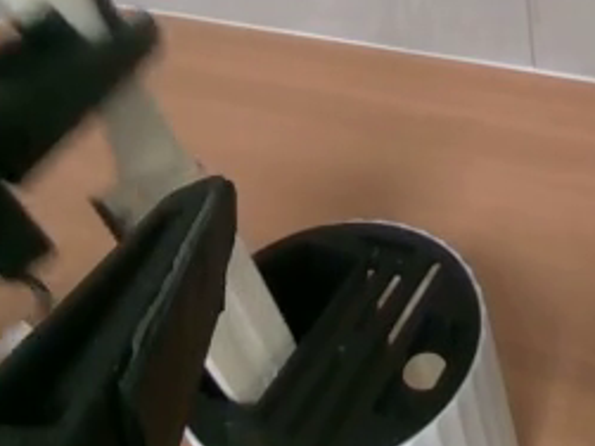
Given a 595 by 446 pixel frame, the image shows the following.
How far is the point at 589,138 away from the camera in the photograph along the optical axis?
67.2cm

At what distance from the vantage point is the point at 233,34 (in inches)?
38.66

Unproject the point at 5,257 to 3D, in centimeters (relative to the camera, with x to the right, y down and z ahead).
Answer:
(-9.4, 1.1, 28.6)

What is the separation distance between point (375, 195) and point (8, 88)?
438 mm

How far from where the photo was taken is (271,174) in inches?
30.17

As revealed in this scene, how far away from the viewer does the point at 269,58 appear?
925 millimetres

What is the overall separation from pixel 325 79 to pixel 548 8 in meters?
0.268

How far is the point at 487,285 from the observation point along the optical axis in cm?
57.9

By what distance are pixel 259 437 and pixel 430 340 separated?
0.089 meters

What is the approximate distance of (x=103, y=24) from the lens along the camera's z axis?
314 millimetres

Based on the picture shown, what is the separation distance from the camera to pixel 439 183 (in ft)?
2.244

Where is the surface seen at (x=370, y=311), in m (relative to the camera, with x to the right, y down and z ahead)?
(0.037, 0.044, 0.387)

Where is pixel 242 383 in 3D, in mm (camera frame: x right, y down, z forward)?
(-23, 73, 367)

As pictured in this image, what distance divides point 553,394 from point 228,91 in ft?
1.763

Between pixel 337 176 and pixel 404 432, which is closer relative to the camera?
pixel 404 432

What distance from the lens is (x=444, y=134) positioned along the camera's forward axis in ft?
2.420

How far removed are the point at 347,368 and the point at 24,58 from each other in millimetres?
183

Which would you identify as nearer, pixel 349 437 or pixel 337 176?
pixel 349 437

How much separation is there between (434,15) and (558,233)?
0.293m

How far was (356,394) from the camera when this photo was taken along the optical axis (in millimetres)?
357
